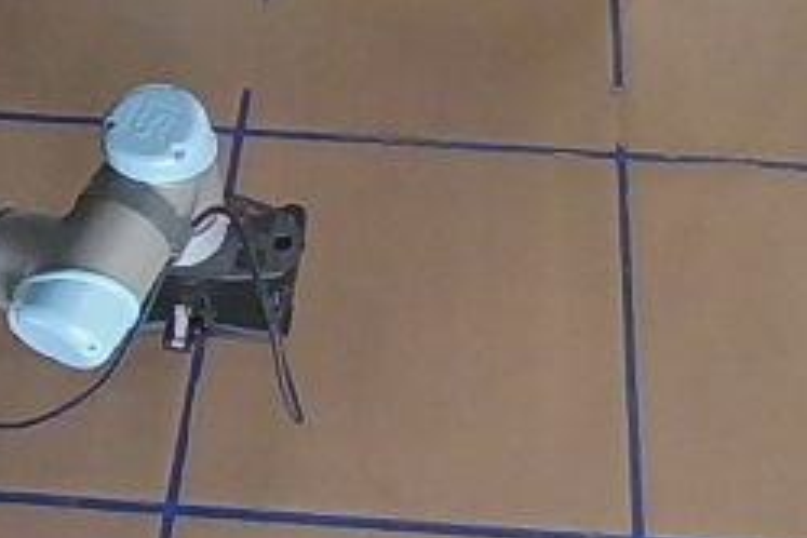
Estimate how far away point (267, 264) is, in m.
0.954
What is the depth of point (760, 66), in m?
1.307
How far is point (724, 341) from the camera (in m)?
1.117
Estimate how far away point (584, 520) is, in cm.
102.0
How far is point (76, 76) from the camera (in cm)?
129.6
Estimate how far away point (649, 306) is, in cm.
113.6
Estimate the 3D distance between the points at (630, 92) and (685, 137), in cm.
7.8
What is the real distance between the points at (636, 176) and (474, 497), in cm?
38.2
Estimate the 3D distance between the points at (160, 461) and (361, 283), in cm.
24.8
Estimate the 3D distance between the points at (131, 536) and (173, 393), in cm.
13.3
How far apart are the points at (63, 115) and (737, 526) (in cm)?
77.6
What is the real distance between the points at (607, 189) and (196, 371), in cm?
44.7
